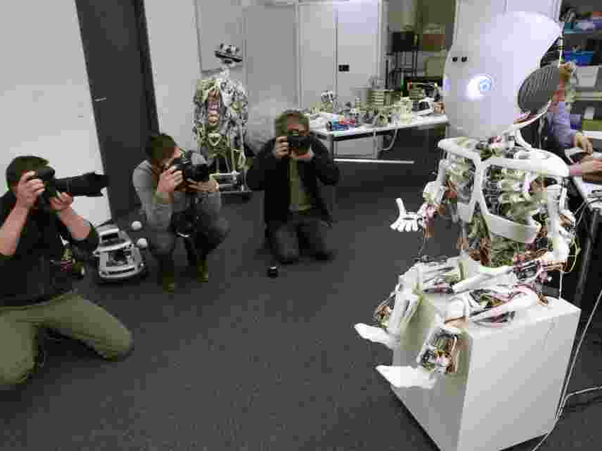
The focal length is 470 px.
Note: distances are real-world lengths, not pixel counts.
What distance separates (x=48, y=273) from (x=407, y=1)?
6504mm

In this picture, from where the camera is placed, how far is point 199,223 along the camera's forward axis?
2836mm

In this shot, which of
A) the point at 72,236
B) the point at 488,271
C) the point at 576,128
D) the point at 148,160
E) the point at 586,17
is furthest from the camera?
the point at 586,17

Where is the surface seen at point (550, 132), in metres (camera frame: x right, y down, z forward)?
(1.42, -0.53, 2.66)

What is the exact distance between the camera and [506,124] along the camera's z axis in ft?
4.37

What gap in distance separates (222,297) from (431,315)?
1.44 m

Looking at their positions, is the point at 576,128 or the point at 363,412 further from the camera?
the point at 576,128

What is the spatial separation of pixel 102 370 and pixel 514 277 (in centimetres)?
174

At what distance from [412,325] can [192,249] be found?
163 centimetres

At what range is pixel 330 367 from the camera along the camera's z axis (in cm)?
207

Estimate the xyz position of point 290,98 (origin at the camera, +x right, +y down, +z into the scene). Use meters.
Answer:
(-0.12, -1.49, 5.55)

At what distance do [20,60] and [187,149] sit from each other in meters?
1.96

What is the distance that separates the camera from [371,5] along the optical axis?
5104 millimetres

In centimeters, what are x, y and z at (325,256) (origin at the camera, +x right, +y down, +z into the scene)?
(16, 21, 308)

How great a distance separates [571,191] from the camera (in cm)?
254

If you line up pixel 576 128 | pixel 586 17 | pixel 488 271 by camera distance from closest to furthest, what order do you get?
pixel 488 271
pixel 576 128
pixel 586 17

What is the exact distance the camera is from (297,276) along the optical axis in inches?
113

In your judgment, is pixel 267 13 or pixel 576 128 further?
pixel 267 13

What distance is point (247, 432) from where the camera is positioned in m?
1.75

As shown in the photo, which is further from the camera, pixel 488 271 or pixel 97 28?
pixel 97 28

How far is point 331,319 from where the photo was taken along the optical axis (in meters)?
2.43

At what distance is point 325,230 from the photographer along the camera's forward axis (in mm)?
3437

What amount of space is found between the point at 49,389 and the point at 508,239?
1.90 metres
